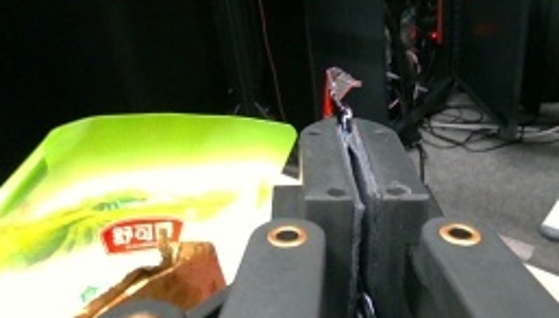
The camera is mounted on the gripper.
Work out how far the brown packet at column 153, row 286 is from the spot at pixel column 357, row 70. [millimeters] Approximately 1503 millimeters
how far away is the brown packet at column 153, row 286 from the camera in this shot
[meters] Approximately 0.160 meters
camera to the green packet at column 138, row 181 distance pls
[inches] Approximately 9.3 inches
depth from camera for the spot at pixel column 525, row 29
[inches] Approximately 53.2 inches
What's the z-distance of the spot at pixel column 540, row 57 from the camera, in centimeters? Approximately 173.1 centimeters
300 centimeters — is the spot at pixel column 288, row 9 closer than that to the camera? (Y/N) Y
